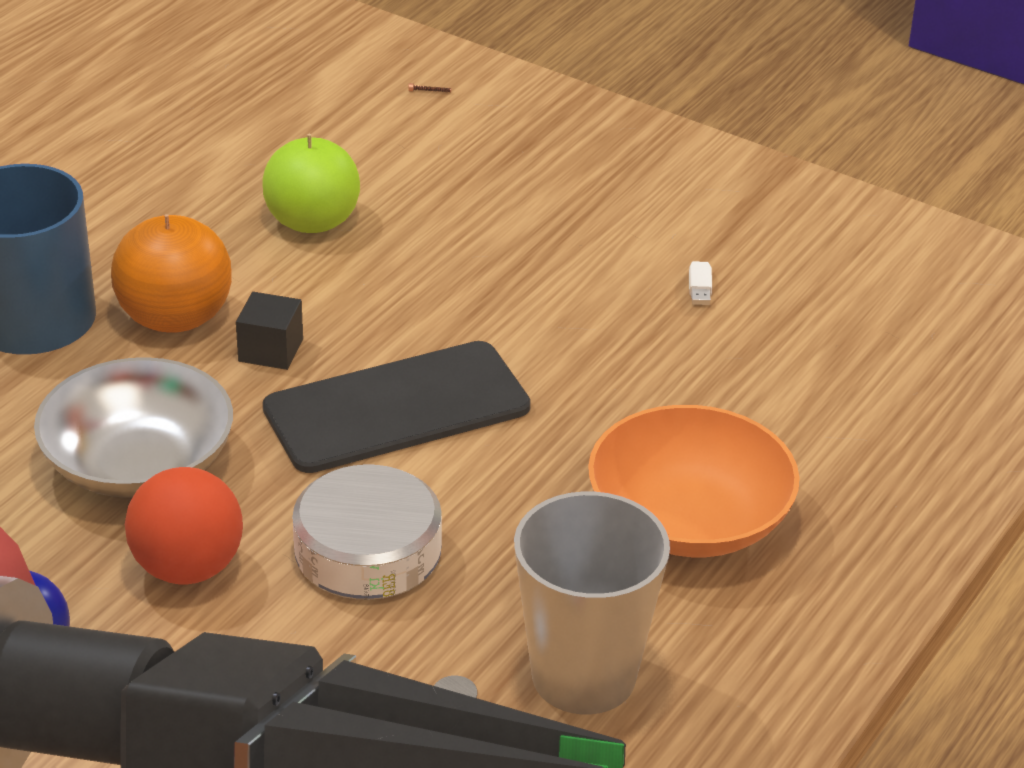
Measured from the camera, the bowl located at x=699, y=475 is 1.4 meters away.
The can located at x=367, y=532 lies at roughly 1.3 meters from the camera.
Between the can located at x=367, y=532 and the ball located at x=183, y=525, the distance is 0.1 meters.
